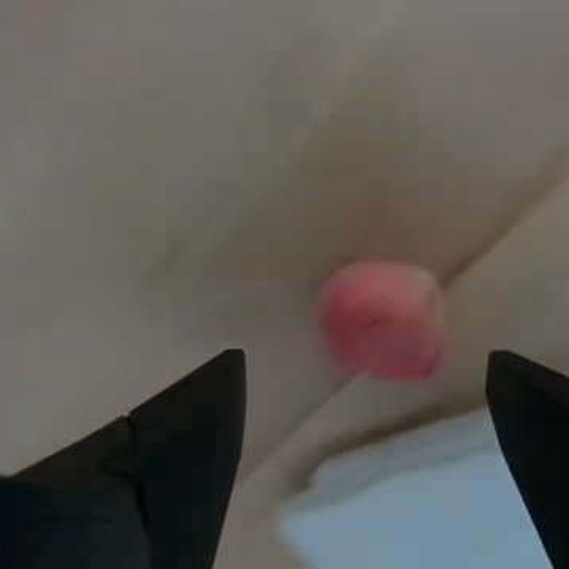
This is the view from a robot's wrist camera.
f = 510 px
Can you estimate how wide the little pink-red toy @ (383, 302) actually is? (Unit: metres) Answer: 0.030
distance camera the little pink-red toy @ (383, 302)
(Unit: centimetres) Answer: 12.0
